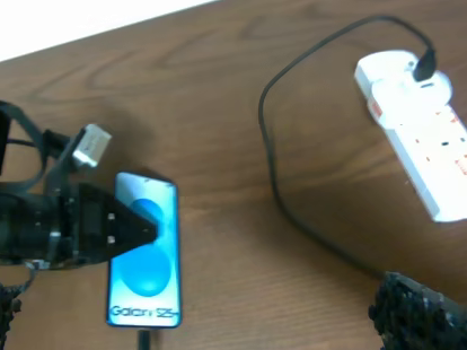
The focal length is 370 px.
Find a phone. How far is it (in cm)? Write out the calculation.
Pixel: (143, 291)
Edges: (143, 326), (149, 178)
Apparent size = √((149 − 143)² + (326 − 178)²) = 148 px
Actual size ≈ 15.2 cm
Depth = focal length × actual size / apparent size = 370 × 15.2 / 148 = 38.0 cm
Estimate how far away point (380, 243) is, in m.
0.35
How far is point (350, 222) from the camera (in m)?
0.37
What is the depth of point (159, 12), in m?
0.56
